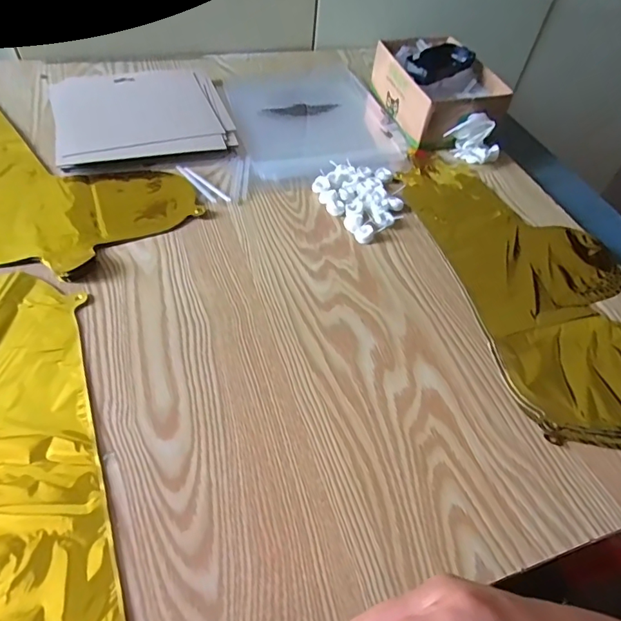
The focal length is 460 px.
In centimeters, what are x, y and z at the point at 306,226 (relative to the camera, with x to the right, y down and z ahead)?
(-0.5, -9.5, 52.3)

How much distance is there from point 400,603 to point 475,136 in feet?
1.897

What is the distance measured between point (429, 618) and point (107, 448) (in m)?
0.251

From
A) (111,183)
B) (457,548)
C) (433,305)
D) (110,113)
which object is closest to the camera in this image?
(457,548)

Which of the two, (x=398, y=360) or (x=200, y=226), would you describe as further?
(x=200, y=226)

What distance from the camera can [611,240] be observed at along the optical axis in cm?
61.3

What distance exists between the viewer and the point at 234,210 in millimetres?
526

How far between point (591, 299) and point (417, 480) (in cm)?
29.8

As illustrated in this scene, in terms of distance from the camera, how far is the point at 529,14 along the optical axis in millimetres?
969

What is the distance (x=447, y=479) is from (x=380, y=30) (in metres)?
1.136

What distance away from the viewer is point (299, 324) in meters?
0.432

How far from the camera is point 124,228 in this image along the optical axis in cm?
49.3

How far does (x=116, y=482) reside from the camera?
0.328 meters

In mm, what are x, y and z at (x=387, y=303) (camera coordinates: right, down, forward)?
(76, -7, 459)

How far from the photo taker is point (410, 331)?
44.0 cm

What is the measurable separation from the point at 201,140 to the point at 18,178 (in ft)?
0.705

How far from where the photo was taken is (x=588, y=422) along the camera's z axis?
388 mm

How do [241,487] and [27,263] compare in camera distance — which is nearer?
[241,487]

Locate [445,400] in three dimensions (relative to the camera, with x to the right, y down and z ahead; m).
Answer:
(0.115, 0.076, 0.393)

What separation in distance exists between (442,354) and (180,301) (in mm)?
249

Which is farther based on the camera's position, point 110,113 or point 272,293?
point 110,113

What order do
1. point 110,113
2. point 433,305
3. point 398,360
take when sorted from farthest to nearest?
1. point 110,113
2. point 433,305
3. point 398,360

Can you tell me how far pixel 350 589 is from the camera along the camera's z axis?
29.6cm
